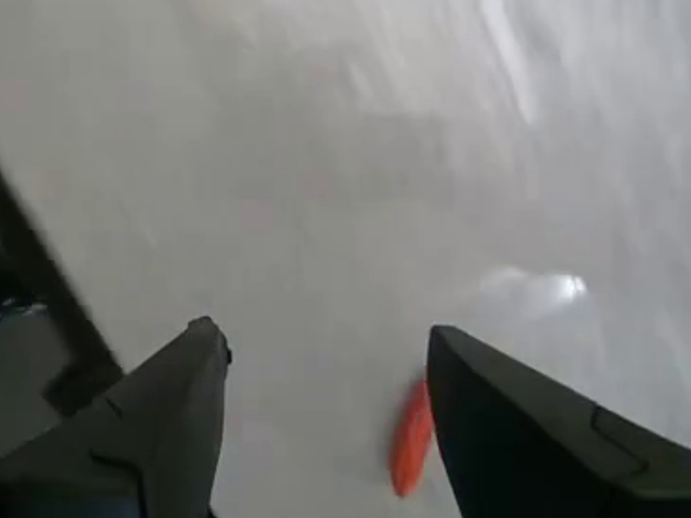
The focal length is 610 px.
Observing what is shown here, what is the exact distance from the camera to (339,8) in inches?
8.92

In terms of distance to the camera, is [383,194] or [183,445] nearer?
[183,445]

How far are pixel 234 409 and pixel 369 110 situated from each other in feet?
0.468

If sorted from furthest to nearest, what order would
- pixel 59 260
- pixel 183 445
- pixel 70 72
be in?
pixel 59 260, pixel 70 72, pixel 183 445

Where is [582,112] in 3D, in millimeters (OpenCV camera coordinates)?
(89, -56, 241)

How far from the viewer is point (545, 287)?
0.260m

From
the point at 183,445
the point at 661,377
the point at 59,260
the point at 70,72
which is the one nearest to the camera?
the point at 183,445

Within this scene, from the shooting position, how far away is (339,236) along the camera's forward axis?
0.252m

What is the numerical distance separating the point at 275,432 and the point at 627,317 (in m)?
0.157

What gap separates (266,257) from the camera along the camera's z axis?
0.830ft

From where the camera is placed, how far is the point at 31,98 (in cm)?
23.1

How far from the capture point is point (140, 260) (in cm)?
25.1

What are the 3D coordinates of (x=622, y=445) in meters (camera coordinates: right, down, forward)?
(0.029, 0.020, 0.069)

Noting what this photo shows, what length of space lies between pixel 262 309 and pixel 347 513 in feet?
0.352

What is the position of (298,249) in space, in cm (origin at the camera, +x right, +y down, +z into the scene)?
(-2.0, -0.4, 25.2)

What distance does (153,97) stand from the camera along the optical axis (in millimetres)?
233

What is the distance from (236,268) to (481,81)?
12.1cm

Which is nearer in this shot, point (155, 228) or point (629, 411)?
point (155, 228)

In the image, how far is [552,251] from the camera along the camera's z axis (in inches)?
10.07

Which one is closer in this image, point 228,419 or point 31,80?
point 31,80

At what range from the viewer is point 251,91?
0.767 ft

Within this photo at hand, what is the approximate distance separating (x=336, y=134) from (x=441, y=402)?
0.516ft

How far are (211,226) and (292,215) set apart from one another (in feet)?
0.111
